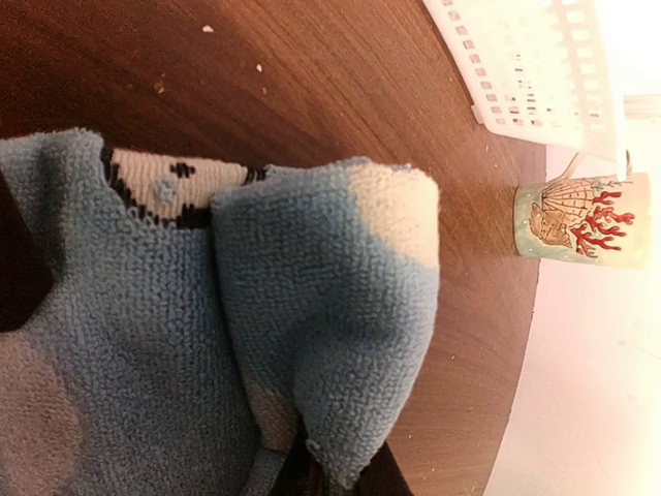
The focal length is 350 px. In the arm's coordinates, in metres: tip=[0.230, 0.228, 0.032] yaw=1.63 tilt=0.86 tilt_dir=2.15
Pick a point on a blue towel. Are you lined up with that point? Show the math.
Blue towel: at (230, 300)
Where the gripper would land if it went straight down: (281, 402)
Error right in the image ~ -0.029 m
Error up in the image ~ 0.044 m
Image right, in the arm's axes = (cos(yaw), sin(yaw)) = (cos(1.63), sin(1.63)) = (-0.059, 0.998)
Image up, in the arm's axes = (-sin(yaw), cos(yaw)) = (-0.998, -0.059)
Move = error right * image right + error up * image up = -0.029 * (-0.059, 0.998) + 0.044 * (-0.998, -0.059) = (-0.042, -0.032) m
New position = tip + move = (0.230, 0.228) + (-0.042, -0.032) = (0.188, 0.196) m
Distance to move = sqrt((-0.042)**2 + (-0.032)**2) = 0.053 m
Lined up (within 0.02 m)? 0.053 >= 0.02, so no
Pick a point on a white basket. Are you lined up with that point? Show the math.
White basket: at (531, 59)
Where the gripper would land if it went straight down: (281, 402)
Error right in the image ~ 0.134 m
Error up in the image ~ 0.158 m
Image right, in the arm's axes = (cos(yaw), sin(yaw)) = (cos(1.63), sin(1.63)) = (-0.059, 0.998)
Image up, in the arm's axes = (-sin(yaw), cos(yaw)) = (-0.998, -0.059)
Move = error right * image right + error up * image up = 0.134 * (-0.059, 0.998) + 0.158 * (-0.998, -0.059) = (-0.166, 0.124) m
New position = tip + move = (0.230, 0.228) + (-0.166, 0.124) = (0.064, 0.352) m
Distance to move = sqrt((-0.166)**2 + 0.124**2) = 0.207 m
Lined up (within 0.02 m)? 0.207 >= 0.02, so no
